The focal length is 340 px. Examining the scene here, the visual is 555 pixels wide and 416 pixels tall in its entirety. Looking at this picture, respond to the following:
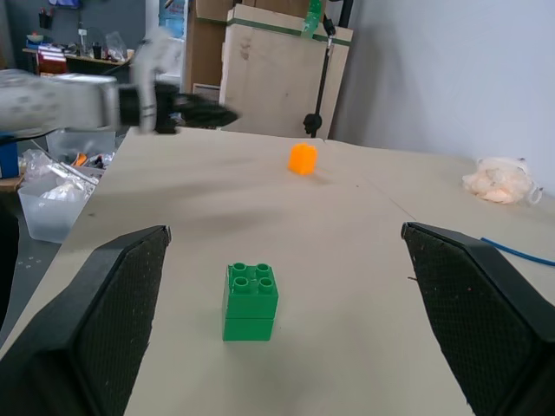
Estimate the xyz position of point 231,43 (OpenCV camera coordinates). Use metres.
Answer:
(-0.133, -0.537, 1.127)

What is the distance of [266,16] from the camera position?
111.6 centimetres

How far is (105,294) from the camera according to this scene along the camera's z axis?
0.064m

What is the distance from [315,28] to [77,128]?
986 millimetres

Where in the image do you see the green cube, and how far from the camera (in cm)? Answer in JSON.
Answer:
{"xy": [251, 302], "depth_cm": 21.3}

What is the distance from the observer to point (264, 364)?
0.212 meters

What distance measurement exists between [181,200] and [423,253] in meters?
0.328

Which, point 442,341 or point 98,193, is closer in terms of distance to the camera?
point 442,341

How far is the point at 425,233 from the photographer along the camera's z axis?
9.2cm

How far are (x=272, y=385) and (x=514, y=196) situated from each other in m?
0.567

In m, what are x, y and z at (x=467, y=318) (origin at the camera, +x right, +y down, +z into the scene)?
(0.042, 0.024, 0.073)

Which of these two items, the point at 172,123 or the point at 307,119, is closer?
the point at 172,123

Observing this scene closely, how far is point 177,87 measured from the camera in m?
0.382

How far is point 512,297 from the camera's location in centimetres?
6.3

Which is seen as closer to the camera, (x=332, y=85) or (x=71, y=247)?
(x=71, y=247)

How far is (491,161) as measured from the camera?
587mm

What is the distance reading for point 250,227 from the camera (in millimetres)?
360
